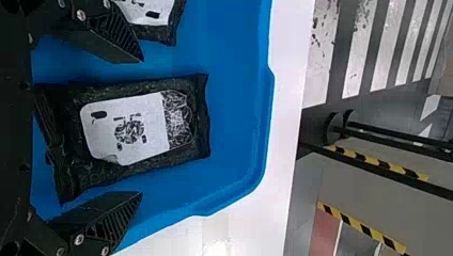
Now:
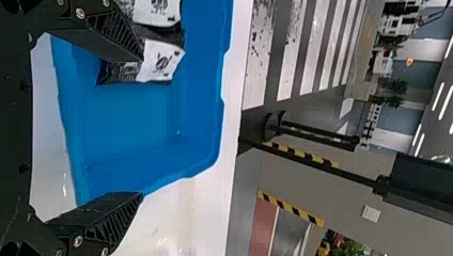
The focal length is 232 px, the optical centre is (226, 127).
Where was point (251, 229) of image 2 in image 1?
[309, 244]
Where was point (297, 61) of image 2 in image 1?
[368, 51]
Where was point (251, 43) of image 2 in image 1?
[312, 30]
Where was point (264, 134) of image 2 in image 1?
[326, 137]
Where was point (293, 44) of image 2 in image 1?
[363, 30]
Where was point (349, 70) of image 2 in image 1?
[436, 61]
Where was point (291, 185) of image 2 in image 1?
[360, 197]
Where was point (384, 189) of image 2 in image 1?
out of view
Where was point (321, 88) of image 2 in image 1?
[397, 82]
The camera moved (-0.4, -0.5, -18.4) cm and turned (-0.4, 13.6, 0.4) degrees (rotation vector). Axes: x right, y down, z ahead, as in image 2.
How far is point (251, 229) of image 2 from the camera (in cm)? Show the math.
Same point in image 1: (309, 244)
Lens distortion: small
Without the rotation = (309, 244) rotated by (0.4, -13.6, -0.4) degrees = (251, 235)
Parallax in y = 235 - 229 = 6 px, too small to triangulate
Estimated depth ≈ 306.2 cm
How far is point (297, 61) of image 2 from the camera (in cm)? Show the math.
Same point in image 1: (368, 51)
Lens distortion: small
Without the rotation = (368, 51) rotated by (0.4, -13.6, -0.4) degrees = (301, 56)
Parallax in y = 56 - 61 = -5 px, too small to triangulate
Estimated depth ≈ 285.0 cm
